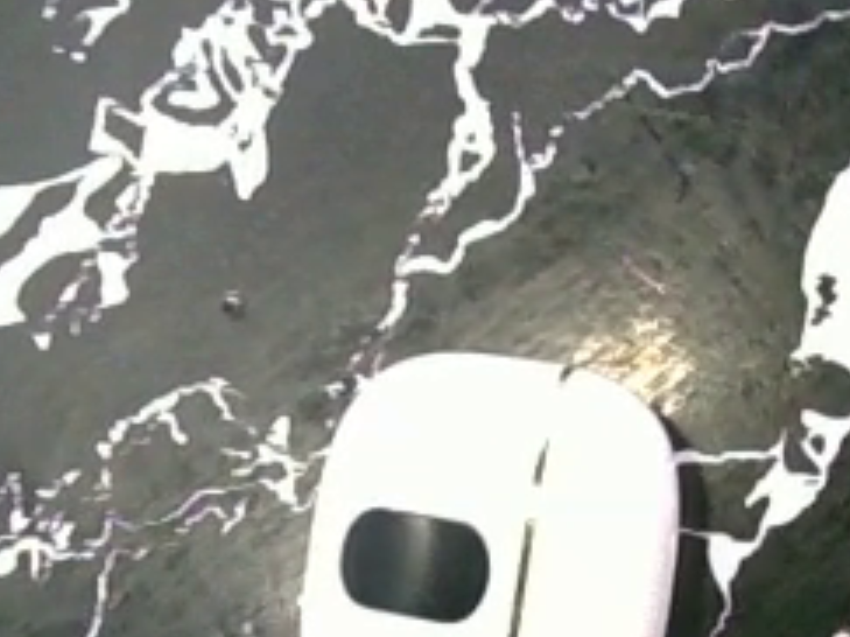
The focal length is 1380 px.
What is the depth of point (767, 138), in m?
0.179
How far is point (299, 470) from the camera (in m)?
0.191
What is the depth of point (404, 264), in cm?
18.9
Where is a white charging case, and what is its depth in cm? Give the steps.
Position in the image: (494, 512)
Edge pixels: (308, 548), (668, 602)
Apparent size = √((668 - 308)² + (602 - 548)²) = 364 px
Real size ≈ 4.4 cm
Distance from the camera = focal length × real size / apparent size = 1380 × 4.4 / 364 = 16.7 cm
